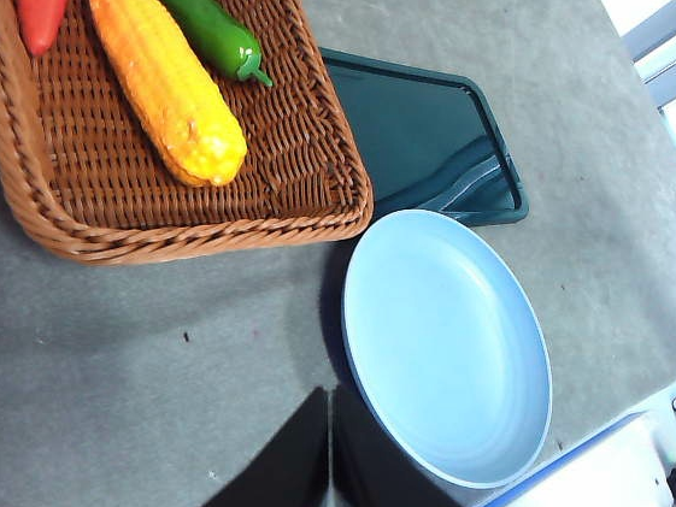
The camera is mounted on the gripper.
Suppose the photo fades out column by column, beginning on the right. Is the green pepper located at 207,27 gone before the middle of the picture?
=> no
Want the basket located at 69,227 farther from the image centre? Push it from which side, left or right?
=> right
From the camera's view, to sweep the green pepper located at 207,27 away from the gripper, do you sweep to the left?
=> yes
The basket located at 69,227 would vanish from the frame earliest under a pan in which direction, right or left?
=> right
